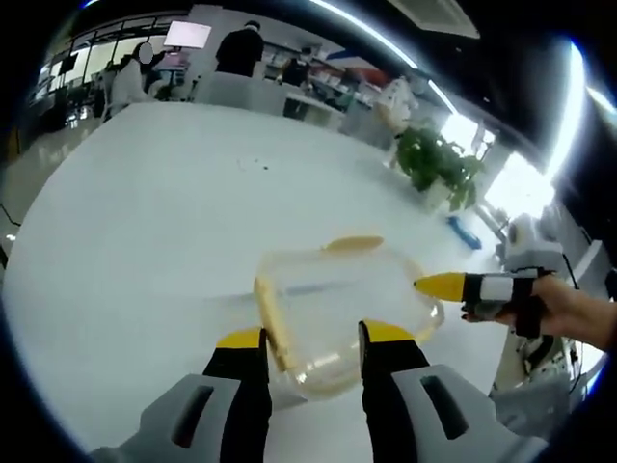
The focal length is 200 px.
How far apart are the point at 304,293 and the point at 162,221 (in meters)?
0.193

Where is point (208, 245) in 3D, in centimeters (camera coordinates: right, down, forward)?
(-11.9, 1.5, 20.8)

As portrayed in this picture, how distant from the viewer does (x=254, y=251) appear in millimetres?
230

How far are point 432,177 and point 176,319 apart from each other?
72.5 cm

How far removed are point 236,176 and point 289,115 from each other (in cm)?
365.4

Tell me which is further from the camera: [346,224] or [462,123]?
[462,123]

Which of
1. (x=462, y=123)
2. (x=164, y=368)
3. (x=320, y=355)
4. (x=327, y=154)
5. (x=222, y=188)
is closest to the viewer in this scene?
(x=164, y=368)

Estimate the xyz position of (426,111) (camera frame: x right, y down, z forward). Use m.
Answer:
(3.124, -3.345, 4.313)

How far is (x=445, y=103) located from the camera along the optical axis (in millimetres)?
3632

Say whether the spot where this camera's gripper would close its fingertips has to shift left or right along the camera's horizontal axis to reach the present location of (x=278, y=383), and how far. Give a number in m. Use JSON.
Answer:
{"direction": "left", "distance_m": 0.027}

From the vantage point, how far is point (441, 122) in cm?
414.9

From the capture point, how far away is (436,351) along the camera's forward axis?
0.686 ft

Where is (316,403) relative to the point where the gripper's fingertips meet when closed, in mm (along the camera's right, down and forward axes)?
(5, 96, 4)

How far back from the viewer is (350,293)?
239mm

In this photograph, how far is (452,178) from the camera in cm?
55.4

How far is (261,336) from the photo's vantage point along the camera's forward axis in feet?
0.303

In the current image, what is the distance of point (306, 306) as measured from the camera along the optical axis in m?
0.204

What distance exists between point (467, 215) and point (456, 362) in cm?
118.1

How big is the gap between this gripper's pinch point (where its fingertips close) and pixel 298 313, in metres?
0.077

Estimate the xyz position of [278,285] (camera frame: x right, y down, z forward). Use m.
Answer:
(-0.038, 0.057, 0.210)

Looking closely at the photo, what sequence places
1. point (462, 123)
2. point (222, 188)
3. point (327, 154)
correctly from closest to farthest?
point (222, 188) → point (327, 154) → point (462, 123)

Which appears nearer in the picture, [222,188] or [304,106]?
[222,188]

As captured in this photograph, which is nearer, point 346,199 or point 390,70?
point 346,199

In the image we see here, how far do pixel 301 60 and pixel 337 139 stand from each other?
332.6 centimetres

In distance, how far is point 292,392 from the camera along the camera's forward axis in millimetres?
131

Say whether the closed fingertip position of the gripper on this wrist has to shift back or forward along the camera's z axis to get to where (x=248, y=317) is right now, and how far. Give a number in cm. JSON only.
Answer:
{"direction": "forward", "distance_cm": 4.5}

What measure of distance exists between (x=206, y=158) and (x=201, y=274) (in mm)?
261
